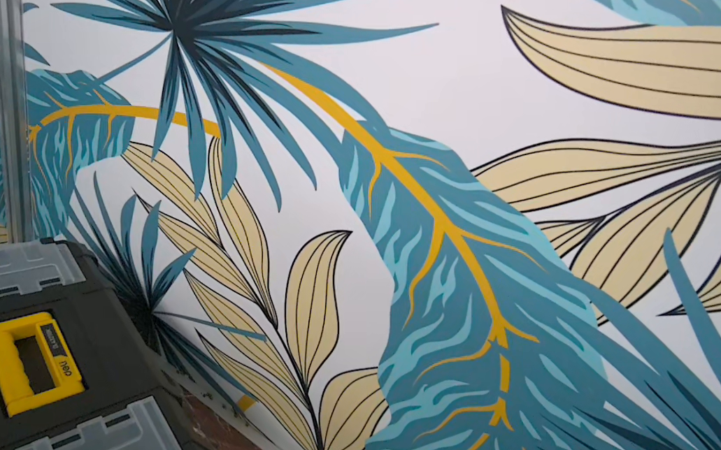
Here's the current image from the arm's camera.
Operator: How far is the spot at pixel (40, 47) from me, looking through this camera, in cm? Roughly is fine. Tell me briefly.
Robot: The spot at pixel (40, 47) sits 63 centimetres from the camera.
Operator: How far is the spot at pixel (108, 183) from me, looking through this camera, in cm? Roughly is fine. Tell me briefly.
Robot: The spot at pixel (108, 183) sits 66 centimetres from the camera.
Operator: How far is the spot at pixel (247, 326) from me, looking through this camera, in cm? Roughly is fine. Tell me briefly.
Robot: The spot at pixel (247, 326) sits 64 centimetres from the camera.
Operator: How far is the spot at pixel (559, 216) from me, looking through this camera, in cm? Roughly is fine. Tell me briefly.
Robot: The spot at pixel (559, 216) sits 47 centimetres from the camera.
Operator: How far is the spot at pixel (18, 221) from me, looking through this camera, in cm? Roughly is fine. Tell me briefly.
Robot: The spot at pixel (18, 221) sits 75 centimetres from the camera.
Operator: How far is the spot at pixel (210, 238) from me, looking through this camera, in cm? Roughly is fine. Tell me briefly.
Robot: The spot at pixel (210, 238) sits 62 centimetres from the camera.
